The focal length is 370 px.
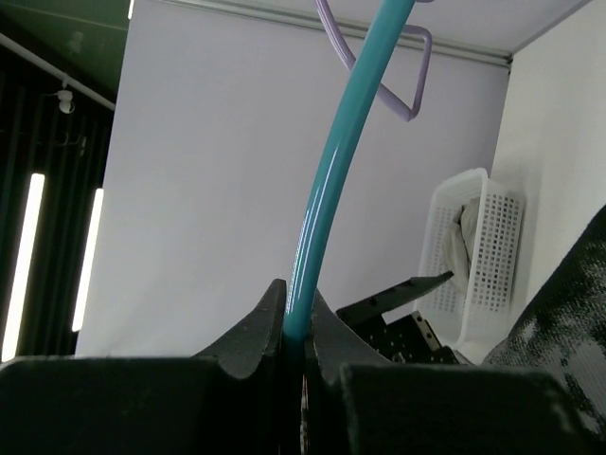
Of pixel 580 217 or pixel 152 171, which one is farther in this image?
pixel 152 171

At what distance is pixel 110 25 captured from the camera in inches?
57.96

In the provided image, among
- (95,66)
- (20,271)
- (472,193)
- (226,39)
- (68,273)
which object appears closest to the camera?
(472,193)

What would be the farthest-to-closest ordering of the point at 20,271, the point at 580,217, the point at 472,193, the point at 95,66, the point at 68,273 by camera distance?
the point at 68,273 → the point at 20,271 → the point at 95,66 → the point at 472,193 → the point at 580,217

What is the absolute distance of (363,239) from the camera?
95.5 cm

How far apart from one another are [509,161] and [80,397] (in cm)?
90.5

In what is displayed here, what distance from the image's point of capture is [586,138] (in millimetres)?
582

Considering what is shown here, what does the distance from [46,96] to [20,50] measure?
40.3 centimetres

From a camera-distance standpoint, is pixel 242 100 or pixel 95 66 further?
pixel 95 66

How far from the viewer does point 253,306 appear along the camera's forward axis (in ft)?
3.13

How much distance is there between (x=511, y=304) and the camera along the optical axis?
69.1 centimetres

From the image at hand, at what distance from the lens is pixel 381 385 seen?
1.28 inches

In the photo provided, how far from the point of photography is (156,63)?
35.78 inches

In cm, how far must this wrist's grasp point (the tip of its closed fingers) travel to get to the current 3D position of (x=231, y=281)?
82.6

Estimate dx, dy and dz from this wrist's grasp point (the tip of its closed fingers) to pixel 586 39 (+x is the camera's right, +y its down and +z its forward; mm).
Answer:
(487, -346, 476)

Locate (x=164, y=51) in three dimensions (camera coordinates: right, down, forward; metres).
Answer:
(-0.342, -0.441, 0.907)

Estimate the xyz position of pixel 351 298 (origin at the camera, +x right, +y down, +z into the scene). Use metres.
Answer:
(0.127, 0.175, 0.966)

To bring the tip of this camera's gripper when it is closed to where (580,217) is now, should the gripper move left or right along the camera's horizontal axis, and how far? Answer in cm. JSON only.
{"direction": "right", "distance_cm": 43.1}

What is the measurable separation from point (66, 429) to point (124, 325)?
1048 mm

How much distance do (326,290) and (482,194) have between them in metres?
0.45

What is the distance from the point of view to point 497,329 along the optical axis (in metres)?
0.68

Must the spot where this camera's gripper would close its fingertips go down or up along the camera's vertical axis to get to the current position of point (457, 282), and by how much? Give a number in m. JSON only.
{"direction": "down", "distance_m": 0.085}

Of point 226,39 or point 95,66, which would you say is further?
point 95,66

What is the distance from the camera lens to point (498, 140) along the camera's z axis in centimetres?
85.2

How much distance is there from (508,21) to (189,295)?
96.0 centimetres

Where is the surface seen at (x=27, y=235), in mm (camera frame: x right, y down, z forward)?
(-1779, 31, 2373)

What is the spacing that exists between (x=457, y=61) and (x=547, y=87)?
0.925 ft
